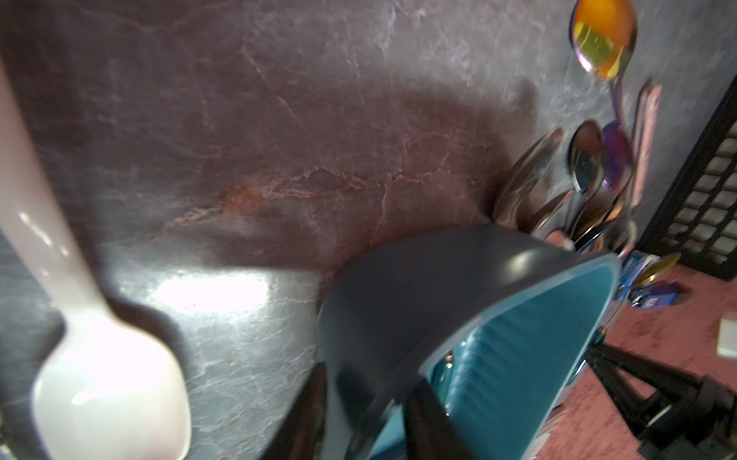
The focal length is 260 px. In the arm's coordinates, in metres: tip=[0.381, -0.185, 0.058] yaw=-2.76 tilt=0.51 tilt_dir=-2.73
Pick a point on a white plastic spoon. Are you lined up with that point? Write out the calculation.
White plastic spoon: at (111, 404)
Going straight down, the gripper lands at: (323, 301)
Offset right in the picture ≈ -0.079 m
Offset up in the picture ≈ 0.001 m
Picture right, in the arm's axes = (cos(yaw), sin(yaw)) = (cos(-2.76), sin(-2.76)) = (-0.928, -0.372)
Picture up, in the arm's axes = (-sin(yaw), cos(yaw)) = (0.372, -0.928)
Move = offset right × picture right + offset up × picture up = -0.079 × (-0.928, -0.372) + 0.001 × (0.372, -0.928) = (0.074, 0.028) m
Goal = tip + move = (0.381, -0.185) + (0.074, 0.028) = (0.455, -0.157) m
Distance to move = √(0.074² + 0.028²) = 0.079 m
Lined up (within 0.02 m)? 0.079 ≥ 0.02, so no
